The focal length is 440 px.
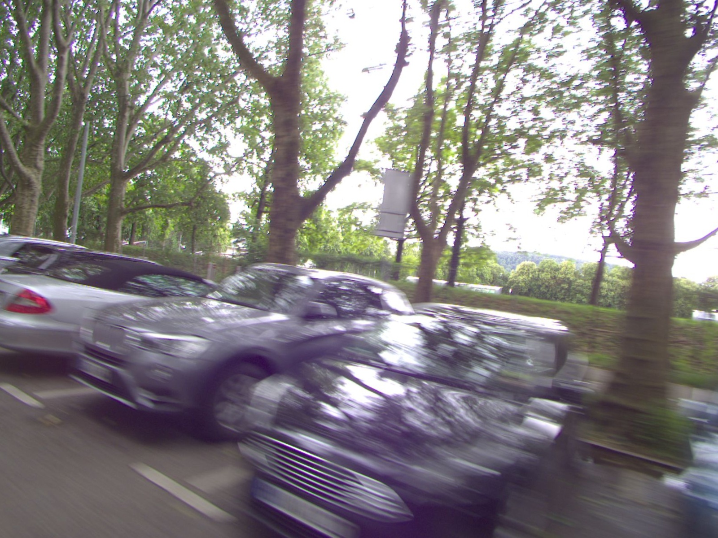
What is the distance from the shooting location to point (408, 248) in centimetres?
3118

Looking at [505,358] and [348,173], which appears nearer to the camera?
[505,358]

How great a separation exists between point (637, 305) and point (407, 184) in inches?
169

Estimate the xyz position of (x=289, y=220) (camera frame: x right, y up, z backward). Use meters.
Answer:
(-1.46, 0.98, -9.41)

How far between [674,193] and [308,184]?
106 feet

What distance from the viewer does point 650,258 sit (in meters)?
5.75

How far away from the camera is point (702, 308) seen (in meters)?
11.9

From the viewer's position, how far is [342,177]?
9643mm

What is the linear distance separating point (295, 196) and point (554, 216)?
2223cm

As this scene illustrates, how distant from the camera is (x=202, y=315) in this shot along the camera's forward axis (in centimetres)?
398

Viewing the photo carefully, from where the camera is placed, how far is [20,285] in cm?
496

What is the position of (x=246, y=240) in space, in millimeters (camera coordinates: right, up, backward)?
(-5467, 1360, -21859)

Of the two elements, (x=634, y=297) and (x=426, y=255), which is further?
(x=426, y=255)

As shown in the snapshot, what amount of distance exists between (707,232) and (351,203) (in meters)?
24.6

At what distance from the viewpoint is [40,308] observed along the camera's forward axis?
16.2 ft

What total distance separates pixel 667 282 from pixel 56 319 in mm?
7447

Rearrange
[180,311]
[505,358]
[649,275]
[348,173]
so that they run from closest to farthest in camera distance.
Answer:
[180,311] < [505,358] < [649,275] < [348,173]

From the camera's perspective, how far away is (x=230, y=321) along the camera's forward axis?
4007 millimetres

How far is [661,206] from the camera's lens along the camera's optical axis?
578 cm

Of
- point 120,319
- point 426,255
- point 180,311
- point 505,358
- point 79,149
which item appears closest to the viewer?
point 120,319

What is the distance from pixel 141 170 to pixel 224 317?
93.5 feet

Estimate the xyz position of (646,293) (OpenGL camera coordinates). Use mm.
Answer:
(3803, -310, -5719)

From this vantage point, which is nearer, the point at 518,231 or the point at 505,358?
the point at 505,358
